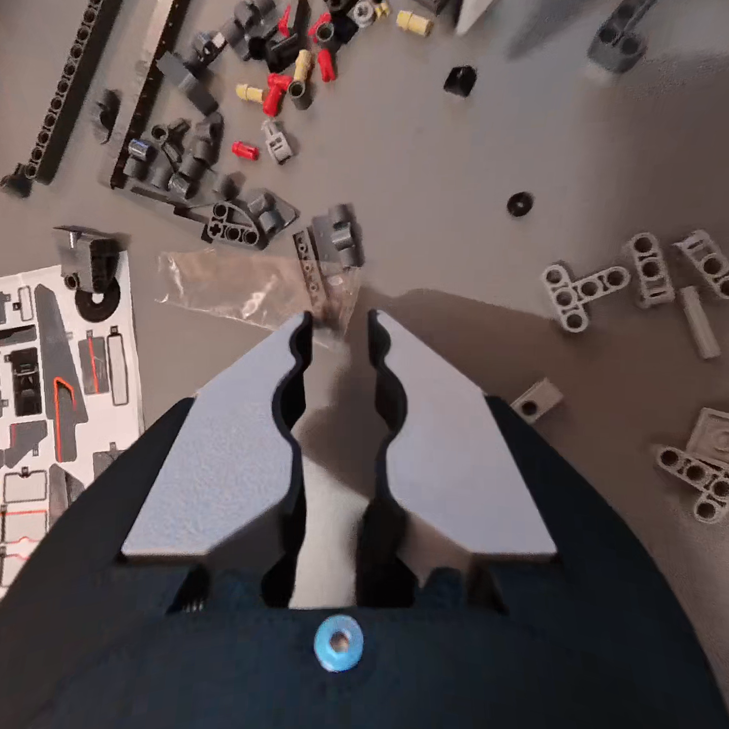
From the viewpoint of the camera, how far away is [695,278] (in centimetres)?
13.7

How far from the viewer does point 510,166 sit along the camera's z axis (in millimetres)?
148

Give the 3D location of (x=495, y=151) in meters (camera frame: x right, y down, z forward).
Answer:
(0.046, -0.076, 0.149)

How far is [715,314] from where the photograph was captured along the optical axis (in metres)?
0.137

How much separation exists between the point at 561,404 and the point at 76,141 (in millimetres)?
237

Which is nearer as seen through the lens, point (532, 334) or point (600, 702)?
point (600, 702)

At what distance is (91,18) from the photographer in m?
0.173

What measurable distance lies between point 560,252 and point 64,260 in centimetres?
20.8

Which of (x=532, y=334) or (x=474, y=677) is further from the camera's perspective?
(x=532, y=334)

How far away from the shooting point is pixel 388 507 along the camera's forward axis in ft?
0.235

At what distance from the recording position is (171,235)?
17.3cm

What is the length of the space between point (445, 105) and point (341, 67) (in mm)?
45

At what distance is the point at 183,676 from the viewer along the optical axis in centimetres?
4.6

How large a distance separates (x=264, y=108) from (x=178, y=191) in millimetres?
48

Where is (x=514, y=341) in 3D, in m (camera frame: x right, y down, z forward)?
(0.053, -0.008, 0.148)

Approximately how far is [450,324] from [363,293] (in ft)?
0.114

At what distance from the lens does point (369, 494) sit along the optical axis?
0.518 ft

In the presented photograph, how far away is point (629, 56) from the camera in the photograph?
13.3cm

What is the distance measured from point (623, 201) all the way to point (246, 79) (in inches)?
6.00

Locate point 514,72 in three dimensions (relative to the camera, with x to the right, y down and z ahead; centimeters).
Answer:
(5.3, -10.4, 14.7)
